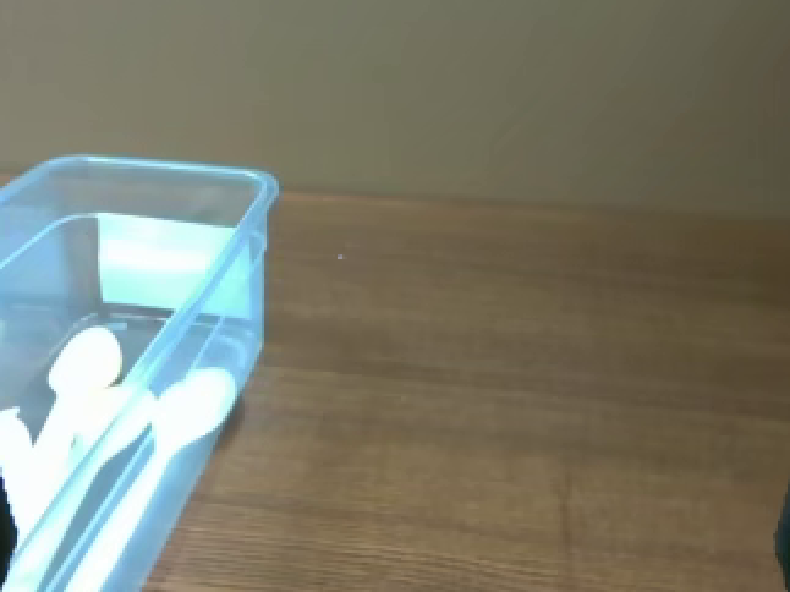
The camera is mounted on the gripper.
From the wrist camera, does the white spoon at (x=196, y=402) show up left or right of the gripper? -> I'm going with left.
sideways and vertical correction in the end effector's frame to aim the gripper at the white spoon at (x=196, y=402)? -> It's 9.7 cm left and 17.3 cm down.
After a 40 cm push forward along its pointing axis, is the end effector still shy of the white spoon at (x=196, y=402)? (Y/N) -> N
